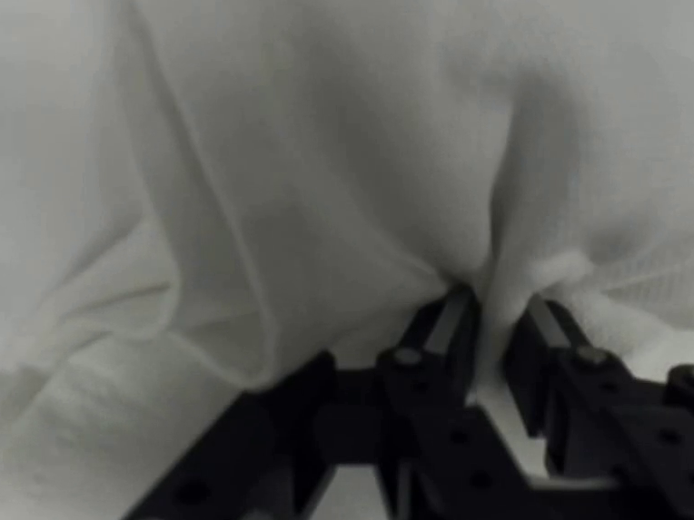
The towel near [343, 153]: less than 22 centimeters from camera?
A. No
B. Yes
B.
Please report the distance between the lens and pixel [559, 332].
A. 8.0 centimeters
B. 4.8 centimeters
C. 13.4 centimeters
C.
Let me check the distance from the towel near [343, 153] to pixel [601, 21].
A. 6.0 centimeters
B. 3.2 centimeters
A.
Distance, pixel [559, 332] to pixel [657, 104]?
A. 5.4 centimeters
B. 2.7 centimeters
A.
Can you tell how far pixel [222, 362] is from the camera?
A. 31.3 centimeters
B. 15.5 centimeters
B.
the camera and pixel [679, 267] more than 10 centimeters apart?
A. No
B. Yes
B.
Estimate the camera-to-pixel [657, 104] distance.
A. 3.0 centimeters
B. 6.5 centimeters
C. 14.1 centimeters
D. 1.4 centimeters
C.
